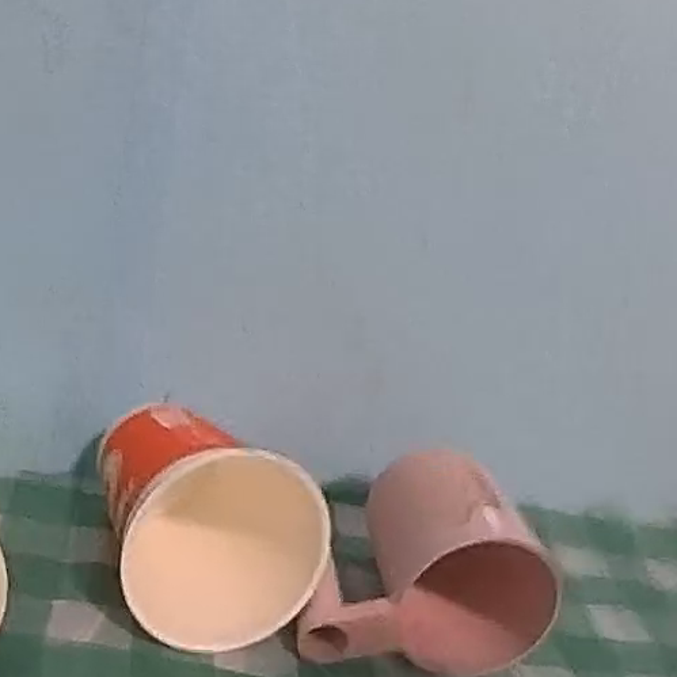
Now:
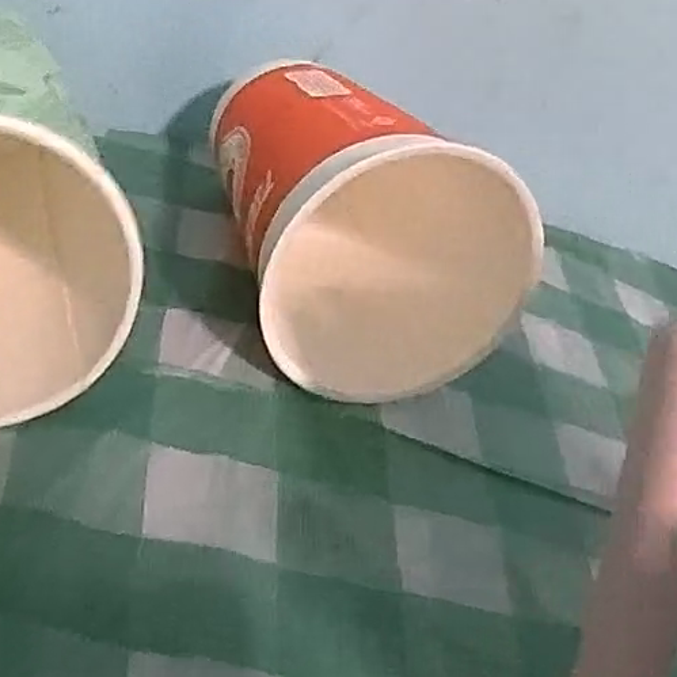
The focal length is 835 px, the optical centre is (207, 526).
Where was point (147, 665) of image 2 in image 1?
out of view
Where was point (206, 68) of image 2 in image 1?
[98, 418]
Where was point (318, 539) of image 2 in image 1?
out of view
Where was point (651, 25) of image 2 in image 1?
[427, 307]
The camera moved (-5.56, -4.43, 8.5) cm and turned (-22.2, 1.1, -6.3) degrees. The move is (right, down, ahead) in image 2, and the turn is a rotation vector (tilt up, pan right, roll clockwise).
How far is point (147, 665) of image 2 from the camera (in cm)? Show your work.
Same point in image 1: out of view, so can't triangulate
Estimated depth ≈ 18.4 cm
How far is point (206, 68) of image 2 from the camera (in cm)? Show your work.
Same point in image 1: (98, 418)
Lens distortion: too large to triangulate
Estimated depth ≈ 28.9 cm
